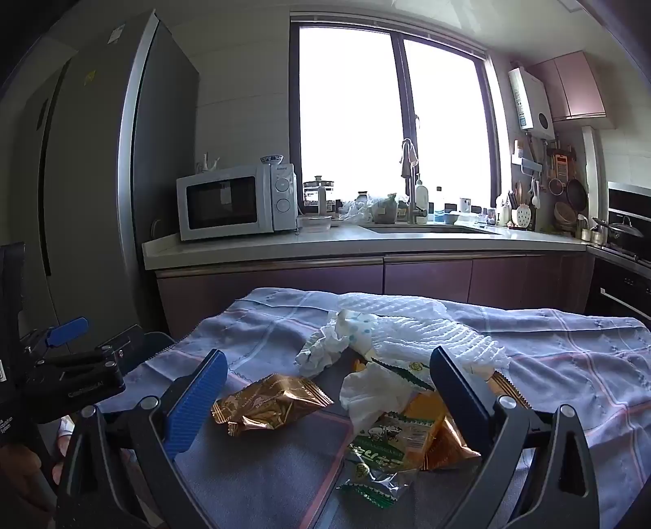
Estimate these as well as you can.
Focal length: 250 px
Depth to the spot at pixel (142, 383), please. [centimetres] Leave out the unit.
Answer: 23.4
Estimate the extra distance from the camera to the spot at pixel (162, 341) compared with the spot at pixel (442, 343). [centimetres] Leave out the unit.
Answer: 27.6
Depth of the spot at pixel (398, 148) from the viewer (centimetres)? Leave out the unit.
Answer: 128.9
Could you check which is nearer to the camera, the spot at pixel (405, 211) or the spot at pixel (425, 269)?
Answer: spot at pixel (425, 269)
